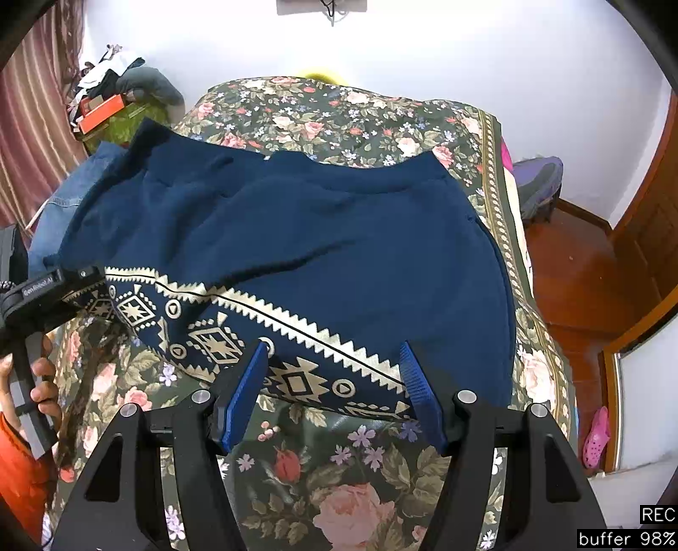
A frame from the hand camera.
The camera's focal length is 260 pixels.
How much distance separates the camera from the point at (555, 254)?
96.6 cm

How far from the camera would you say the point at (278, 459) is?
12.5 cm

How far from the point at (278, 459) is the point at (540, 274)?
125.5 cm

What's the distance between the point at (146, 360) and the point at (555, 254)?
153.9 cm

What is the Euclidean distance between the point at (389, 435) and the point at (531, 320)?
20.5 cm

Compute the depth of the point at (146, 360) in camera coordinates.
19.6 cm

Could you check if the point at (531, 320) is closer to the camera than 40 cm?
Yes

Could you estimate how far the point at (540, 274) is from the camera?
90.7 cm

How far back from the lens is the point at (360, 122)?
44.9 cm

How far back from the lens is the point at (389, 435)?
13.8 cm

